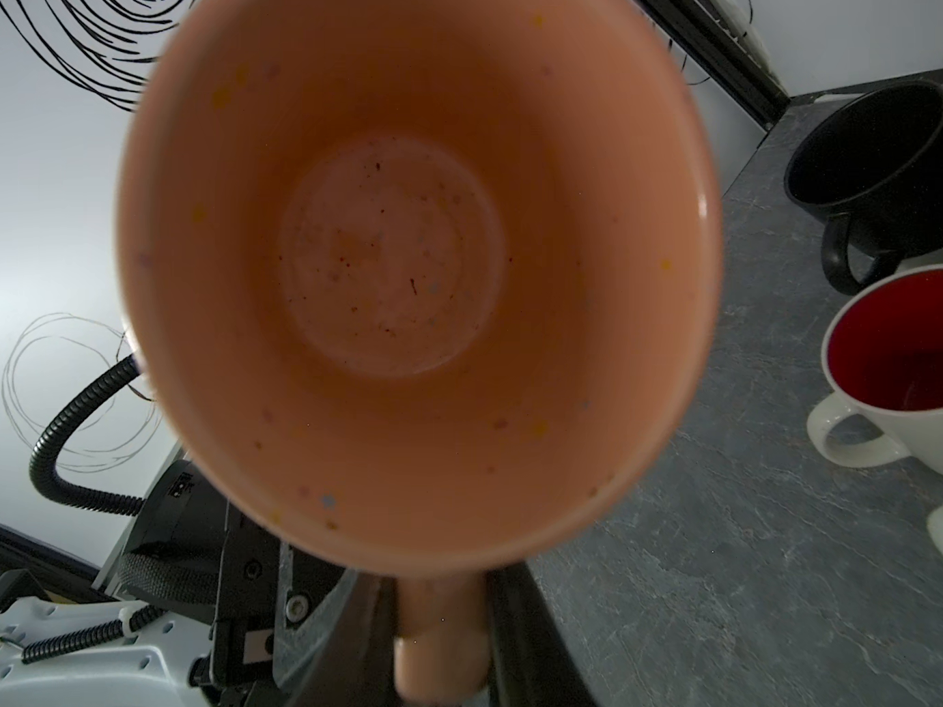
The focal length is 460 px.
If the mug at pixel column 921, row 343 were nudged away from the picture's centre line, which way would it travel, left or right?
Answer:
Right.
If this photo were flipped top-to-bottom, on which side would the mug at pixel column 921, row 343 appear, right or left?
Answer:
Right.
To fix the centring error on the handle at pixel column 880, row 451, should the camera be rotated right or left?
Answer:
Right.
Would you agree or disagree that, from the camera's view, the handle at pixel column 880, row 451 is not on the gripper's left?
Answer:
Agree.
